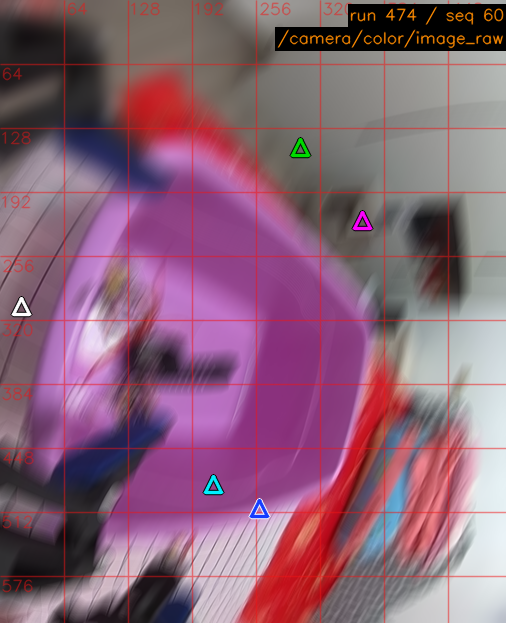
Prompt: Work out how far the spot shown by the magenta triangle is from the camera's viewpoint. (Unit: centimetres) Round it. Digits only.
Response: 111

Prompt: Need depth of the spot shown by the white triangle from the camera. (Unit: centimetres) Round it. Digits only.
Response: 20

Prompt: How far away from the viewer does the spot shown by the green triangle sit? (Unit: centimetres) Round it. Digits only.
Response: 127

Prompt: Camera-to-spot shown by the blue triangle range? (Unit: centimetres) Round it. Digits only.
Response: 20

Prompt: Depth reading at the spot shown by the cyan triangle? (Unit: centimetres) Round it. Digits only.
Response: 23

